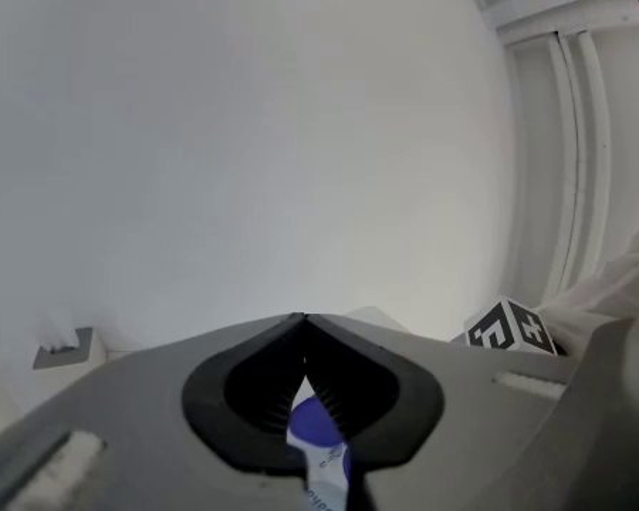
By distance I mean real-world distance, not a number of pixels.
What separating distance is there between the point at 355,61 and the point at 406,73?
17.3 cm

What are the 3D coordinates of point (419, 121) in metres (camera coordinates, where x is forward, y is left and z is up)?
(0.483, -0.281, 0.349)

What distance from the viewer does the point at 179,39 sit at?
204mm

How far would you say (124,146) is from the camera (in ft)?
0.776

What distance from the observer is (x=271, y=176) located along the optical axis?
0.366 metres

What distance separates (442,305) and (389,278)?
1.213 ft

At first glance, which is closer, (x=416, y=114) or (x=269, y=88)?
(x=269, y=88)

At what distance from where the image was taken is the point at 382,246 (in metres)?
0.542

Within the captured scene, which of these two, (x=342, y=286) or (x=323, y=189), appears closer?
(x=323, y=189)

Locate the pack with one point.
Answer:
(320,444)

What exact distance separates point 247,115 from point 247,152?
2.67 inches

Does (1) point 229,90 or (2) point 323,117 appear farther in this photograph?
(2) point 323,117

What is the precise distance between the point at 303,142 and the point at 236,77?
0.574 ft

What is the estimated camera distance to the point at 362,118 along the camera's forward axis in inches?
16.04

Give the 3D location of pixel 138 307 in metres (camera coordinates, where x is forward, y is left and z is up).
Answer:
(0.333, 0.337, -0.115)

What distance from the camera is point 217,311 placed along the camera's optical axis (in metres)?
0.408

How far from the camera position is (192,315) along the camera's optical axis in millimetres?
387

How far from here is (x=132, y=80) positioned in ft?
0.655
